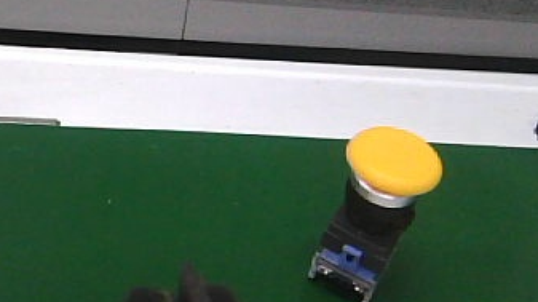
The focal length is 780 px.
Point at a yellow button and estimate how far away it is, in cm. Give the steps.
Position in the image: (388, 157)
Edge pixels: (348, 161), (441, 161)
Span in the image = 441 - 348 = 93 px
Real span ≈ 3.8 cm
Distance = focal length × real span / span in the image = 780 × 3.8 / 93 = 31.9 cm
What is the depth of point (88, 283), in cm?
35.1
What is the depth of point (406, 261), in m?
0.380
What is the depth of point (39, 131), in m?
0.419
